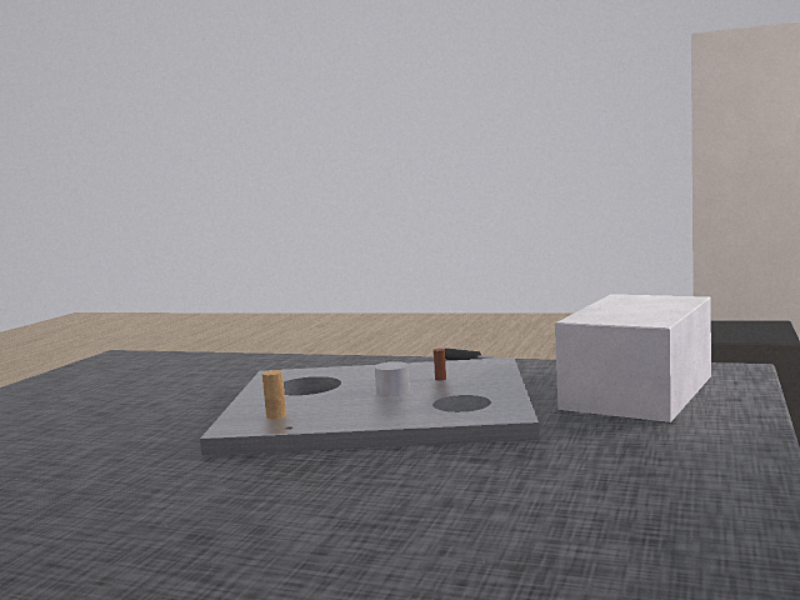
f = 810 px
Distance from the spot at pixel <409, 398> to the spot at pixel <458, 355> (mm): 148 mm
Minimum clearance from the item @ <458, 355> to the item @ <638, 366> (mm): 96 mm
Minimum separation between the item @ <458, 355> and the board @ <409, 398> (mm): 21 mm
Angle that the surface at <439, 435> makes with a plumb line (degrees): 0°
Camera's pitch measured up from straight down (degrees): 81°
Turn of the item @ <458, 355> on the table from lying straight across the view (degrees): 38°
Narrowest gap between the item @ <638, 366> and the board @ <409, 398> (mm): 19 mm
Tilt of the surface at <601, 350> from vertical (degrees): 0°
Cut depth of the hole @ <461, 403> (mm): 9 mm
